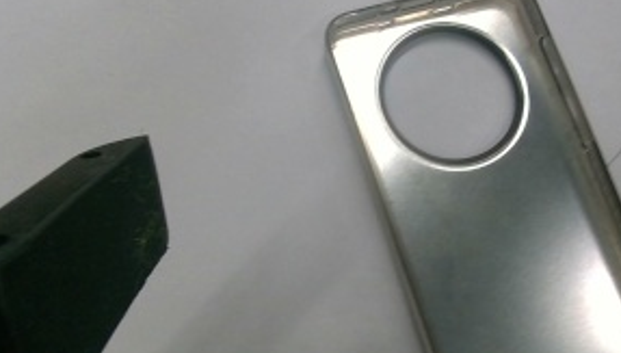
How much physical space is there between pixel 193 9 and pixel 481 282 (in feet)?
0.463

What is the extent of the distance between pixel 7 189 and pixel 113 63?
53 mm

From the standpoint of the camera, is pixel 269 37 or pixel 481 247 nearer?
pixel 481 247

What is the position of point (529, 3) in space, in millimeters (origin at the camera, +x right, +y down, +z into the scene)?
(86, -68, 178)

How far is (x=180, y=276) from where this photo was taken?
154 millimetres

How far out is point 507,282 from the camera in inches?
5.94

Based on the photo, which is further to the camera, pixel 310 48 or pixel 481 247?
pixel 310 48

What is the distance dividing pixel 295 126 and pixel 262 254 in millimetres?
45

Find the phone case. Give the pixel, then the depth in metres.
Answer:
(513, 250), 0.154 metres

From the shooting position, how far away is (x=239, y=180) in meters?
0.162

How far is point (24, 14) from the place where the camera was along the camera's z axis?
179mm

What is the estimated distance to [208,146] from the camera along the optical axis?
6.51 inches

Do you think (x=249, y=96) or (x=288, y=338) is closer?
(x=288, y=338)

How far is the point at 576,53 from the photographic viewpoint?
0.566 ft

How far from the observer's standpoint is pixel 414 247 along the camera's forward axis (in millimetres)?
155

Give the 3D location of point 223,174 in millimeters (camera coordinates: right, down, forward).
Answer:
(-28, -1, 163)

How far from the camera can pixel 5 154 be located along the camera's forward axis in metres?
0.166

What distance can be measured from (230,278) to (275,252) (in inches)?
0.65
